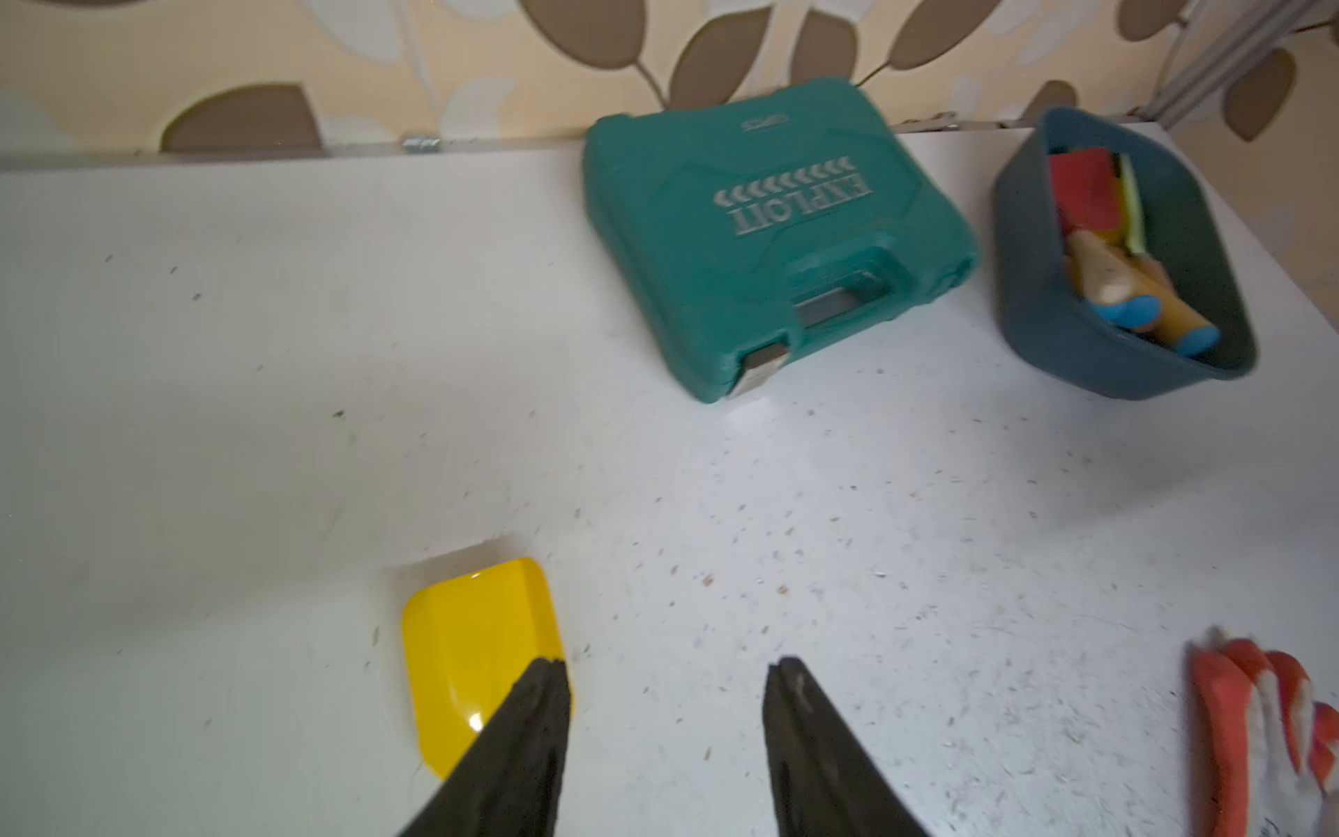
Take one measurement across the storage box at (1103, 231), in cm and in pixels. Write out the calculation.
Physical span: about 25.6 cm
Endpoints: (1076, 110), (1141, 399)
Span in pixels = sqrt((1141 - 1076)^2 + (399 - 110)^2) = 296 px
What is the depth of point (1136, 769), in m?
0.27
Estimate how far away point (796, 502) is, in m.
0.29
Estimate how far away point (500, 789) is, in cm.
6.2
